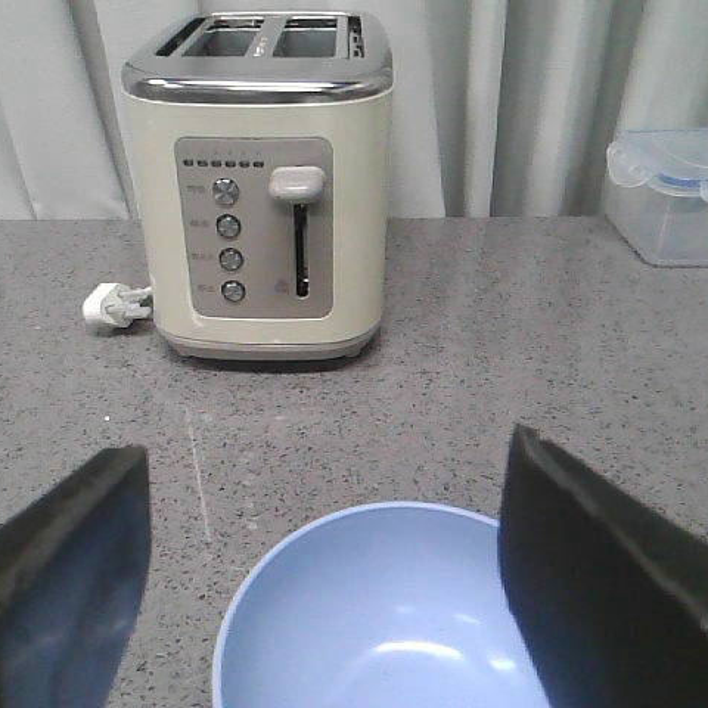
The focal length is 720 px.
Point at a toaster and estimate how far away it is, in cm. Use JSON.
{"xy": [257, 109], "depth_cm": 36.7}
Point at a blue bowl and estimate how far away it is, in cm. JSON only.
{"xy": [375, 608], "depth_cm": 28.9}
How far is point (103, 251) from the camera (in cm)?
61.5
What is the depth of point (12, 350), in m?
0.487
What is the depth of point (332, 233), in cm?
40.5
